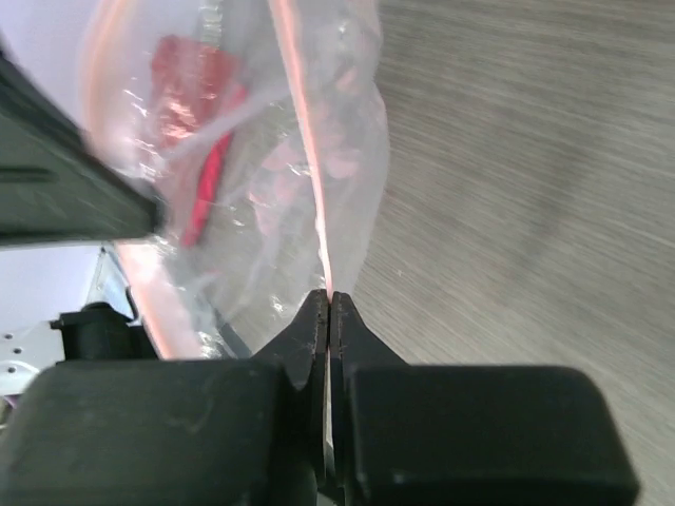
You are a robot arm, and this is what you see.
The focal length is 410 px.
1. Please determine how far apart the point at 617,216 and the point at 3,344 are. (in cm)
52.2 cm
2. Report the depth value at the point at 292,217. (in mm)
433 mm
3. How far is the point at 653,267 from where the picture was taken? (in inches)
9.3 in
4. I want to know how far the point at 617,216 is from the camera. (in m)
0.247 m
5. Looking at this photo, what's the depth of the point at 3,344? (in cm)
39.1 cm
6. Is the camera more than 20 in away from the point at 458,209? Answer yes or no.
no
